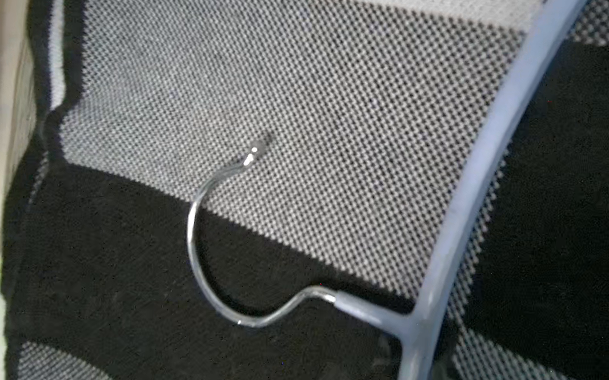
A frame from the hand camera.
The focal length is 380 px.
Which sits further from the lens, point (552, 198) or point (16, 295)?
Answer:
point (16, 295)
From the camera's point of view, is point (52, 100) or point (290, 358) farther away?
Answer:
point (52, 100)
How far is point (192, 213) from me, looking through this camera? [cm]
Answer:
approx. 14.2 centimeters
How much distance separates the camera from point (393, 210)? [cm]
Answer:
approx. 10.5 centimeters
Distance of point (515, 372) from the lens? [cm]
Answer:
approx. 9.1 centimeters
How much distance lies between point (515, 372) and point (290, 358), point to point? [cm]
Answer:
approx. 6.7 centimeters
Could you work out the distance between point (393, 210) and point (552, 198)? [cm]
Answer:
approx. 4.1 centimeters
